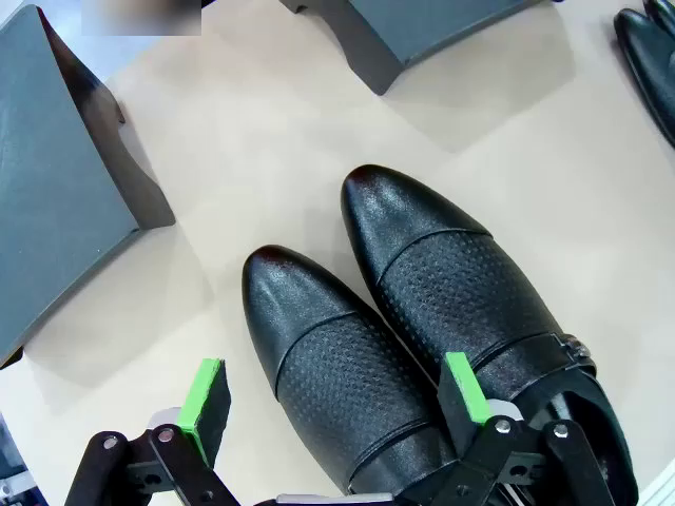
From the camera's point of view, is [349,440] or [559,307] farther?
[559,307]

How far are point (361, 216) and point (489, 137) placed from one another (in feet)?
0.407

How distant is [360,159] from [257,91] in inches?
4.04

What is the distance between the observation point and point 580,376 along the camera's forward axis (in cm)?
14.7

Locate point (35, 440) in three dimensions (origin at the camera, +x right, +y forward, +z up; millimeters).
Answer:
(-297, 259, -178)

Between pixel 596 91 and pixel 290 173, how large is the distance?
0.892ft

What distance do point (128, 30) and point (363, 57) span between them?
26.1cm

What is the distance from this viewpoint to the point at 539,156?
0.253m

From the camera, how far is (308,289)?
0.706 feet

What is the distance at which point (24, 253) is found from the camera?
0.200 meters

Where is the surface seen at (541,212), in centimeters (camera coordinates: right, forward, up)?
(14.7, 24.8, 3.3)

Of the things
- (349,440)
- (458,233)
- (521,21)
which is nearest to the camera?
(349,440)

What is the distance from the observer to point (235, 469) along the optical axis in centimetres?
24.3

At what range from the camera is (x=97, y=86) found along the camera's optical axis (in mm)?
261

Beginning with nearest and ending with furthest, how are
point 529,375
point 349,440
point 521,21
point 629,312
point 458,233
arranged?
point 529,375 < point 349,440 < point 458,233 < point 629,312 < point 521,21

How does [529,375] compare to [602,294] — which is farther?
[602,294]

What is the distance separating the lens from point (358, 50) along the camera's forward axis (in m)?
0.244

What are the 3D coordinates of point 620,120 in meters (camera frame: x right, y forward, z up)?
(0.244, 0.250, 0.119)

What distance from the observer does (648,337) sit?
22.5cm

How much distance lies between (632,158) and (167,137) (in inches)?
15.30

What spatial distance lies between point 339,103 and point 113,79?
0.750 feet

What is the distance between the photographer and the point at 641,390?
0.220 metres

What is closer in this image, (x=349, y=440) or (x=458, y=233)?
(x=349, y=440)
